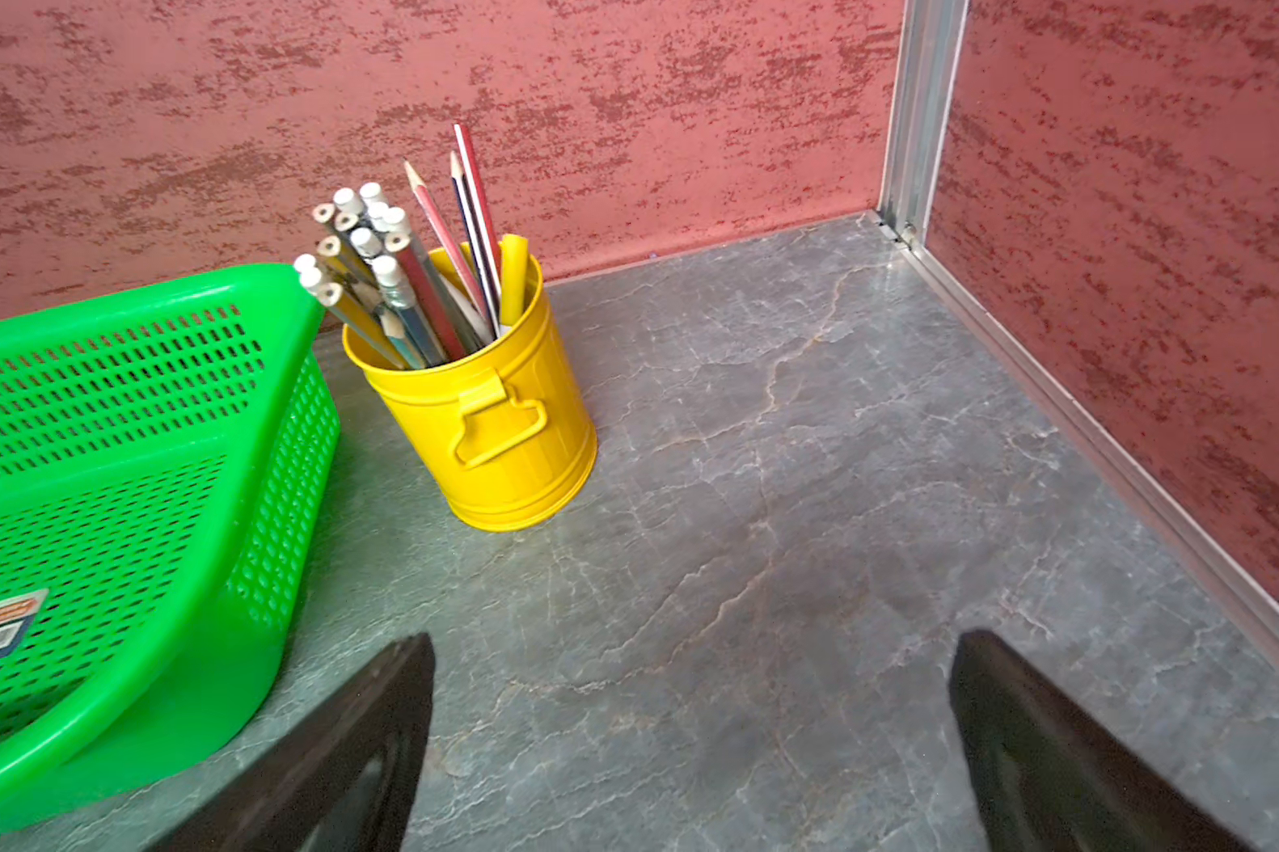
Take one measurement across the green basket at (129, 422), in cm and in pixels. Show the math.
Actual size: about 25.0 cm
Edge pixels: (127, 293), (127, 789)
Size in the image = 789 - 293 = 496 px
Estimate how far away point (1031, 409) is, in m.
0.314
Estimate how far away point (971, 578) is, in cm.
25.3
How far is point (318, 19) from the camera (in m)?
0.349
